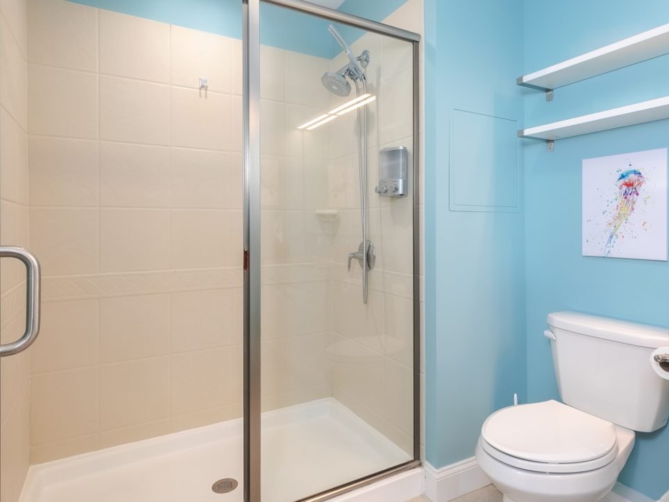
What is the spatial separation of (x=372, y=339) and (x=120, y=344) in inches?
51.3

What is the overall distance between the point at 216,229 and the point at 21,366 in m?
1.08

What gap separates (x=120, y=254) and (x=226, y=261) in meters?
0.56

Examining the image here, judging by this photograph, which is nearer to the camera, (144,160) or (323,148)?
(323,148)

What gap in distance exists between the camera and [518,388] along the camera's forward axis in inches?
80.1

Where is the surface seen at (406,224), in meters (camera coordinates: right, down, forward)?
(0.34, -0.13, 1.84)

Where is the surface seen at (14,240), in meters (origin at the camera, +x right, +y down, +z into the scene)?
(-1.29, -0.04, 1.45)

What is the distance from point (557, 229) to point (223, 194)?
1.74 meters

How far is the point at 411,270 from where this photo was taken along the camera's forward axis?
1858mm

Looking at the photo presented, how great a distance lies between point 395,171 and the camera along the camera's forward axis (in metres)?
1.81

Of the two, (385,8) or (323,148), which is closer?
(323,148)

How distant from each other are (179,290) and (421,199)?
136 centimetres

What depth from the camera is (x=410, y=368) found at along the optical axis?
1856 mm

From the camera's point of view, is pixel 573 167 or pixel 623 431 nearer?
pixel 623 431

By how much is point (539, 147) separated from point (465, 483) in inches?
65.0

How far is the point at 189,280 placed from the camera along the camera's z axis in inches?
81.8

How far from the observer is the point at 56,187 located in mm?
1743

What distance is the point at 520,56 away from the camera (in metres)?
2.01

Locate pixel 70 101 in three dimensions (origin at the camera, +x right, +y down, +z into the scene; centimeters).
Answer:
(-127, -72, 176)

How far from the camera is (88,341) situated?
1.84m

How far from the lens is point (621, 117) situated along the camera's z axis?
4.97ft
